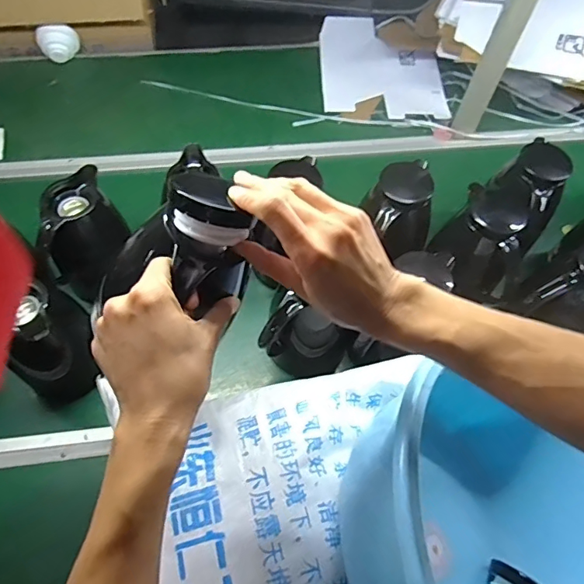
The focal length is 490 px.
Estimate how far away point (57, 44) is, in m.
1.08
